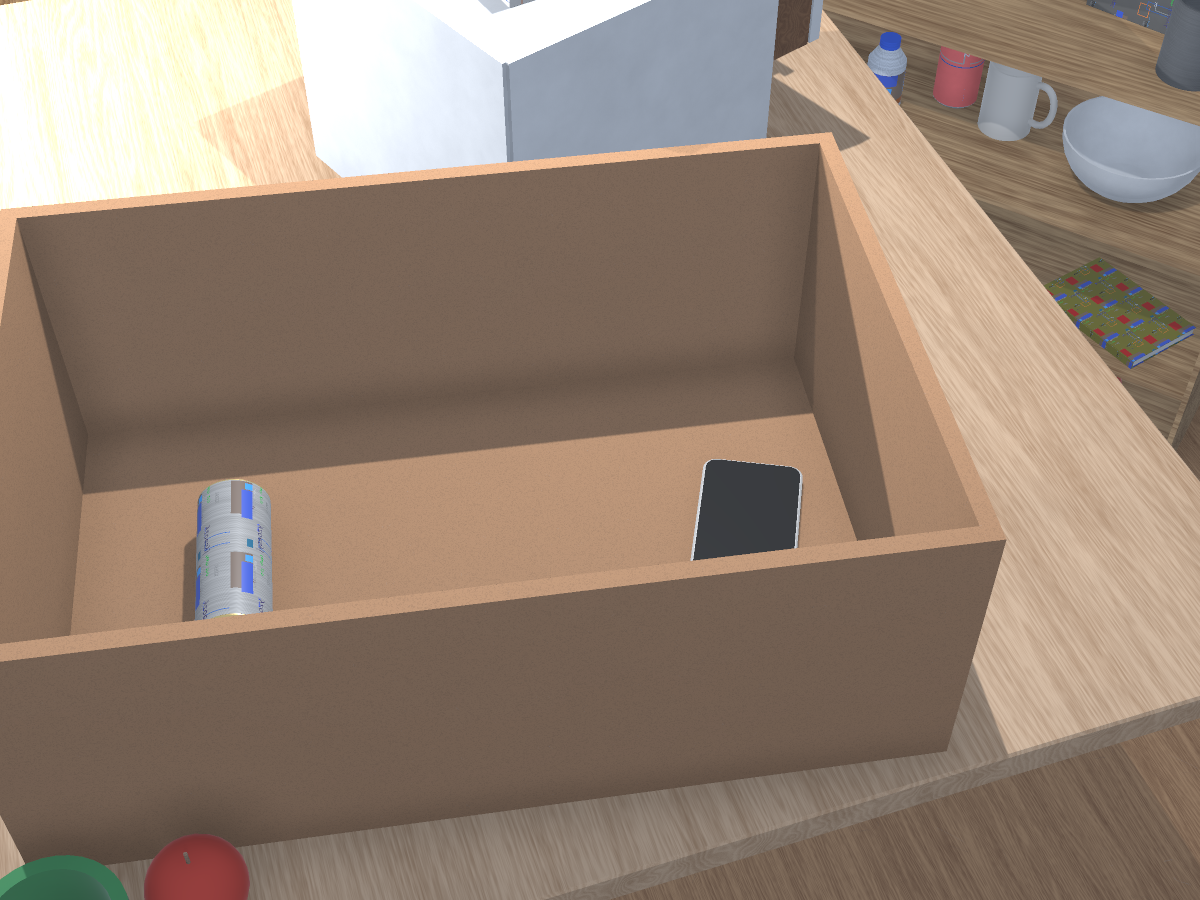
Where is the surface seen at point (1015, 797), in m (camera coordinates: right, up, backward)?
(0.546, -0.457, -2.116)

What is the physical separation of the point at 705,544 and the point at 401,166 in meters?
0.46

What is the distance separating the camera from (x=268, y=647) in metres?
0.89

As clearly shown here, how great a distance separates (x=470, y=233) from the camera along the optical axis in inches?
47.07

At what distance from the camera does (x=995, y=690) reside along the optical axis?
3.663 feet

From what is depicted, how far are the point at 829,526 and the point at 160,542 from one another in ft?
1.65

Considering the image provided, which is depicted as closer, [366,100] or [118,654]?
[118,654]

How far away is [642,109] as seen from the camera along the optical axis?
4.313 feet

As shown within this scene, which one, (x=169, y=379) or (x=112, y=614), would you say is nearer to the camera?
(x=112, y=614)

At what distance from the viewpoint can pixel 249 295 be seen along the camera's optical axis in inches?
47.47

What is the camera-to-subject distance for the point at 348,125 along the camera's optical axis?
1451 mm

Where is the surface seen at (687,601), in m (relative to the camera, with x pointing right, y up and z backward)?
(0.050, -0.086, -0.919)

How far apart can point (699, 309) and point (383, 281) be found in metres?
0.25

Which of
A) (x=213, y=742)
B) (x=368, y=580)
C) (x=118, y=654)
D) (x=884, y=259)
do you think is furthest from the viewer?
(x=368, y=580)

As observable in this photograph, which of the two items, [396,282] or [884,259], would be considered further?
[396,282]

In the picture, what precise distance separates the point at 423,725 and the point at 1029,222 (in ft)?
6.11

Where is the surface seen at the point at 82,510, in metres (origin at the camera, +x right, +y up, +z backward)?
(-0.394, -0.046, -1.226)

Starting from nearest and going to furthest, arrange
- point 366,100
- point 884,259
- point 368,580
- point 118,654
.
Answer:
point 118,654
point 884,259
point 368,580
point 366,100

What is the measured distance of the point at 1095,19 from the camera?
85.97 inches

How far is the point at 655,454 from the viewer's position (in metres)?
1.27

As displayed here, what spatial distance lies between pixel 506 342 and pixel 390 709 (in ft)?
1.35

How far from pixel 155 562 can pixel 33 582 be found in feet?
0.46

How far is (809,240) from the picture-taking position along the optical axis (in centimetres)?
124.7
